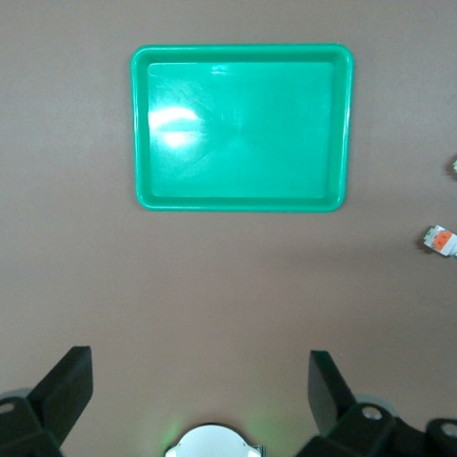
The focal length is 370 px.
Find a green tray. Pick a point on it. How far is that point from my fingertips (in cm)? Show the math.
Where the fingertips would meet: pixel (200, 372), depth ≈ 16.4 cm
Green tray: pixel (241, 202), depth ≈ 61.3 cm
Forward = object depth - fingertip depth = 61.3 - 16.4 = 44.9 cm
Right of the fingertips ≈ 3.9 cm
Down from the fingertips ≈ -11.2 cm
Straight-line distance = √(forward² + right² + down²) = √(44.9² + 3.9² + (-11.2)²) = 46.4 cm
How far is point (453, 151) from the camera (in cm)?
59.4
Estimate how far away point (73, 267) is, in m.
0.659
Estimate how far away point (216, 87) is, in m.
0.586
